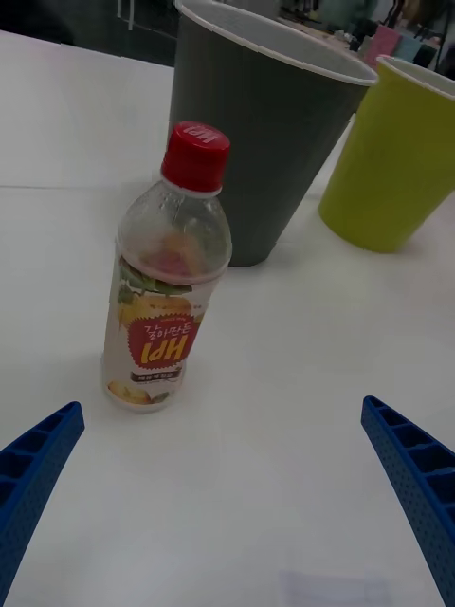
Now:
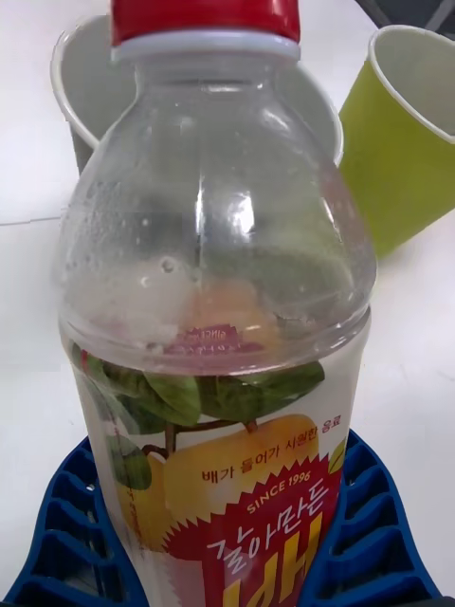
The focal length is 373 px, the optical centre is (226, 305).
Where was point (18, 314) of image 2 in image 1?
[98, 243]
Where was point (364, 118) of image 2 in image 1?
[382, 103]
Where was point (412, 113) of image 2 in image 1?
[422, 83]
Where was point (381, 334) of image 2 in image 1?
[417, 298]
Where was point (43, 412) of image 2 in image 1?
hidden
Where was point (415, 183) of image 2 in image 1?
[430, 145]
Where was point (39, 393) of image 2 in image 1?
hidden
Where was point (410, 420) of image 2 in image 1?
out of view
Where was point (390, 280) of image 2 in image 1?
[414, 263]
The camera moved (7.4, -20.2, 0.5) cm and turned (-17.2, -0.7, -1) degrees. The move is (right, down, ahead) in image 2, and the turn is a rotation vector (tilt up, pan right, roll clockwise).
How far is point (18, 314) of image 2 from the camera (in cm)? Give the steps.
In image 1: (98, 243)
Lens distortion: small
With the camera's turn undone = (98, 243) rotated by (17.2, 0.7, 1) degrees = (92, 116)
Parallax in y = 116 − 314 = -198 px
Pixels from centre = 116 − 305 = -189 px
Depth = (focal length × move down − pixels from centre × move ahead) ÷ parallax = (373 × (-20.2) − (-189) × 0.5) ÷ (-198) = (-7534.6 − (-94.5)) ÷ (-198) = -7440.1 ÷ (-198) = 37.6 cm
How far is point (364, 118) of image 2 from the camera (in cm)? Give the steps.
In image 1: (382, 103)
Lens distortion: small
With the camera's turn undone = (382, 103) rotated by (17.2, 0.7, 1) degrees = (434, -75)
Parallax in y = -75 − 118 = -193 px
Pixels from centre = -75 − 305 = -380 px
Depth = (focal length × move down − pixels from centre × move ahead) ÷ parallax = (373 × (-20.2) − (-380) × 0.5) ÷ (-193) = (-7534.6 − (-190)) ÷ (-193) = -7344.6 ÷ (-193) = 38.1 cm
